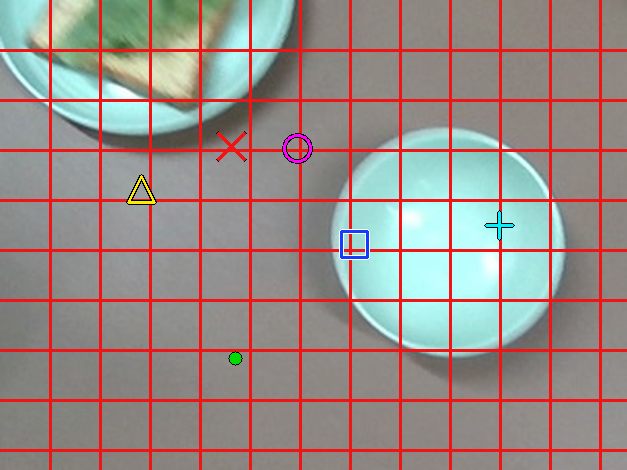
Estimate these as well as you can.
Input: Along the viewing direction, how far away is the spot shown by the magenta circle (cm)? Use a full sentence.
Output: The distance from the camera to the spot shown by the magenta circle is 54.0 centimeters.
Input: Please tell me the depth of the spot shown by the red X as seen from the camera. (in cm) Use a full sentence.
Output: The distance from the camera to the spot shown by the red X is 54.4 centimeters.
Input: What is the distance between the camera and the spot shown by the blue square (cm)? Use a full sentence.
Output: Judging by eye, the spot shown by the blue square is 48.4 centimeters from the camera.
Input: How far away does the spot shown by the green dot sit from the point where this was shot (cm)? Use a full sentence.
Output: The spot shown by the green dot has a depth from the camera of 51.8 centimeters.
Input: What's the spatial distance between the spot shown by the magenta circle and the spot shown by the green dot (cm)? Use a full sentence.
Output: The vector from the spot shown by the magenta circle to the spot shown by the green dot has a length of 14.5 centimeters.
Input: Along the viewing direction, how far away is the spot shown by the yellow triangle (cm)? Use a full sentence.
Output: In this image, the depth of the spot shown by the yellow triangle is roughly 54.5 centimeters.
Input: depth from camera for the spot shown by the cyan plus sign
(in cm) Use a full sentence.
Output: The camera is separated from the spot shown by the cyan plus sign by 49.9 centimeters.
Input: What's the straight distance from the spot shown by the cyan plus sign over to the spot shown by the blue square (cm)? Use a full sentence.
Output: The spot shown by the cyan plus sign and the spot shown by the blue square are 9.5 centimeters apart.
